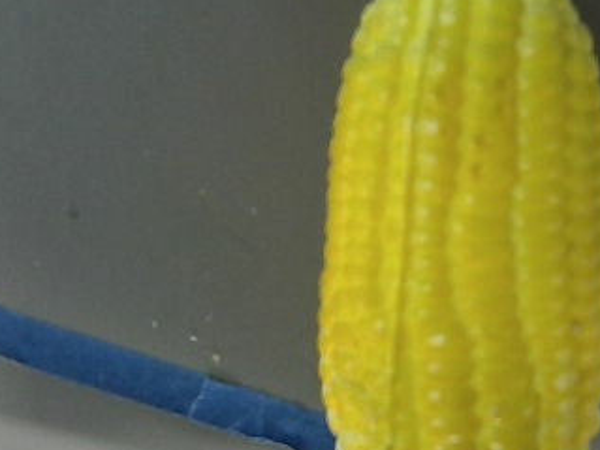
[INFO] real distance the spot at x=175, y=19 to the spot at x=100, y=12: 0.5 inches
[INFO] further back: the spot at x=236, y=8 or the spot at x=495, y=198: the spot at x=236, y=8
[INFO] dist the spot at x=495, y=198 to the spot at x=429, y=324: 0.7 inches
[INFO] nearer the camera, the spot at x=429, y=324 or the spot at x=224, y=245: the spot at x=429, y=324
[INFO] the spot at x=49, y=379 to the spot at x=236, y=8 dist: 3.2 inches
[INFO] depth at the spot at x=49, y=379: 7.1 inches
[INFO] the spot at x=100, y=12 z-depth: 6.3 inches
